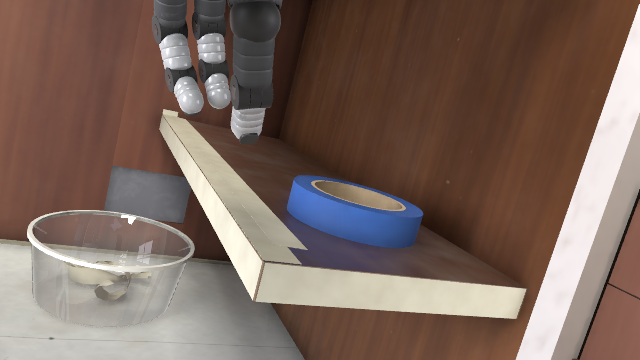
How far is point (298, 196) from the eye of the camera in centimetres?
40.4

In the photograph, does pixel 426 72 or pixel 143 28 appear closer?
pixel 426 72

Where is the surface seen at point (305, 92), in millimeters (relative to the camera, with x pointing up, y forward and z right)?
(145, 845, -24)

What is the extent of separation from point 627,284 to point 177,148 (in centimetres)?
123.1

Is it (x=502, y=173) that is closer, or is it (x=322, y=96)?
(x=502, y=173)

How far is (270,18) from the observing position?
0.723 ft

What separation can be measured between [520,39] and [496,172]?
11.2 cm

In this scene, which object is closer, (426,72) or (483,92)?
(483,92)

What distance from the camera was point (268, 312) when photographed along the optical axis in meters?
0.795

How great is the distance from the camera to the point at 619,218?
1.358 m

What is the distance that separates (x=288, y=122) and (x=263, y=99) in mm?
656

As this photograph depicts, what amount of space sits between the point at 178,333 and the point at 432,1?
51.2 centimetres

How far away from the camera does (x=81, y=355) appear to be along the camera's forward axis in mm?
570

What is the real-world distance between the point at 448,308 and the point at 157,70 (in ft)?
2.110

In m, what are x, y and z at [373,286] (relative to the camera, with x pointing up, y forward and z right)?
(-0.067, 0.322, 0.034)

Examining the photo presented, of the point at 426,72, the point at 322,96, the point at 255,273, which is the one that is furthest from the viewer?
the point at 322,96

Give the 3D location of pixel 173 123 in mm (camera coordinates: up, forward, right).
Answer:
(85, 765, -219)

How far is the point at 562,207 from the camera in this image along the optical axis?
36.0 centimetres

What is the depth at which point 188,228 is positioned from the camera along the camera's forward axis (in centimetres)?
90.6

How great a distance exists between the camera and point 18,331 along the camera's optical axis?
0.584 metres

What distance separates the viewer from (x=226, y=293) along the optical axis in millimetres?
823

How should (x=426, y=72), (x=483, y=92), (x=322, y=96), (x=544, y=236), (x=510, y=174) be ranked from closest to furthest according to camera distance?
(x=544, y=236)
(x=510, y=174)
(x=483, y=92)
(x=426, y=72)
(x=322, y=96)

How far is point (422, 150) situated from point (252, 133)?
299 millimetres
